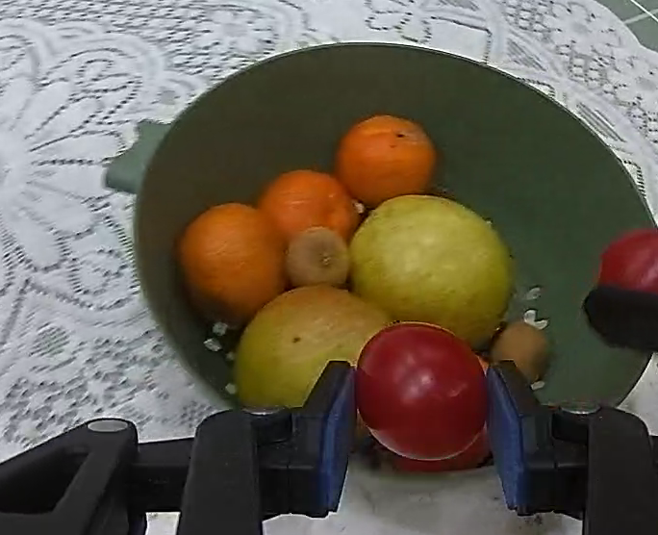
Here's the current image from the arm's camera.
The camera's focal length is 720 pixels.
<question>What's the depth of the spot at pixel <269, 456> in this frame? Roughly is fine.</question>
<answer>11 cm</answer>
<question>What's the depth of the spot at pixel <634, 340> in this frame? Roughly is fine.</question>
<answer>17 cm</answer>
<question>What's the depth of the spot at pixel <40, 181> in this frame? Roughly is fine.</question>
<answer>35 cm</answer>
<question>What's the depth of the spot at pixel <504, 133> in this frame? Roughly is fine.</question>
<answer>32 cm</answer>
